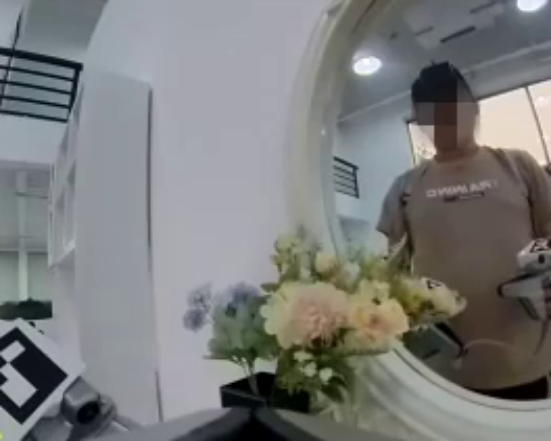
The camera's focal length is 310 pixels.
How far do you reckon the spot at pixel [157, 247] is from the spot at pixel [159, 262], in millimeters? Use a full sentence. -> distance from the spot at pixel [157, 247] to the spot at pixel [159, 262] is roughly 54 millimeters
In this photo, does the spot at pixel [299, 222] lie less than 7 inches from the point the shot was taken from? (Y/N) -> N
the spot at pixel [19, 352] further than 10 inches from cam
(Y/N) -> N
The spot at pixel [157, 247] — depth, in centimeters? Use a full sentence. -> The spot at pixel [157, 247] appears at a camera distance of 101.0 centimeters.
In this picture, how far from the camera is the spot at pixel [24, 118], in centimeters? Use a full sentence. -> In this image, the depth of the spot at pixel [24, 118] is roughly 254.6 centimeters.
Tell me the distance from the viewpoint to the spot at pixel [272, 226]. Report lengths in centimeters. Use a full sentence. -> From where the picture was taken, the spot at pixel [272, 226] is about 55.8 centimeters away.
